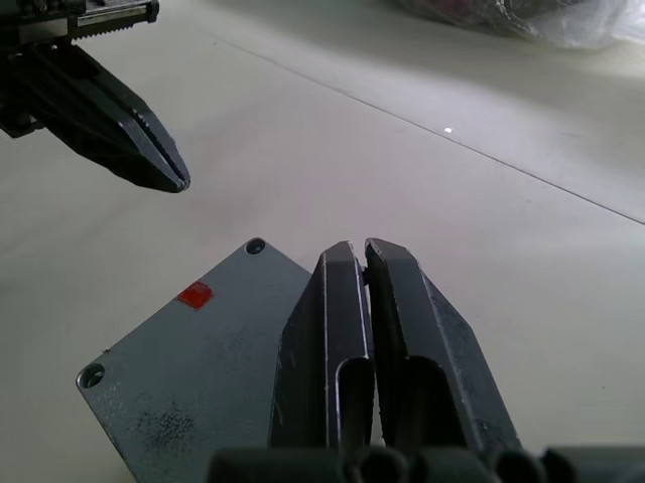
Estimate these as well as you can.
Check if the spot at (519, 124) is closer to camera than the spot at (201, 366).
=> No
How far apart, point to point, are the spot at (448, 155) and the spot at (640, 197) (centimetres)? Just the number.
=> 10.7
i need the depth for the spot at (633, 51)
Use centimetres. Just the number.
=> 32.1
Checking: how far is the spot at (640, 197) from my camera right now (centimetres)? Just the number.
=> 21.3
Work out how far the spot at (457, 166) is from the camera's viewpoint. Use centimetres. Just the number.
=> 25.0
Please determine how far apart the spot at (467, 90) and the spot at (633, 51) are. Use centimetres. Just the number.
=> 14.7
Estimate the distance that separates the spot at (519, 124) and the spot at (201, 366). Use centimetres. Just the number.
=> 26.2
